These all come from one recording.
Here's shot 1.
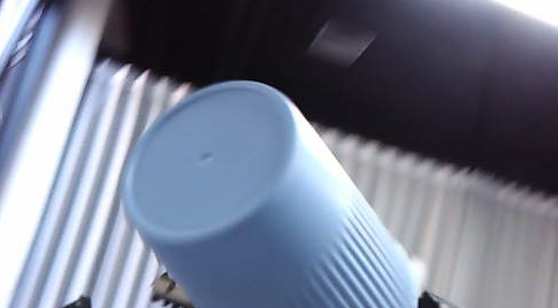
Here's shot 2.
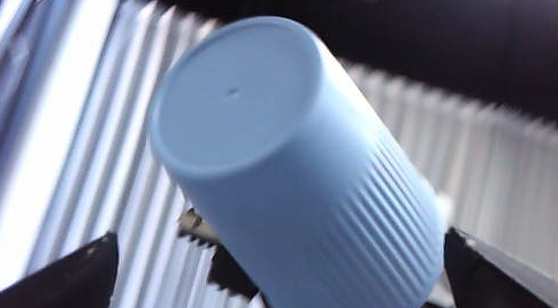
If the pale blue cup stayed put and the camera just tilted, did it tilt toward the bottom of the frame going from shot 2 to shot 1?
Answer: no
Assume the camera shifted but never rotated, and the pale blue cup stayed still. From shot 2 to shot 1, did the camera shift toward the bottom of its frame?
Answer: no
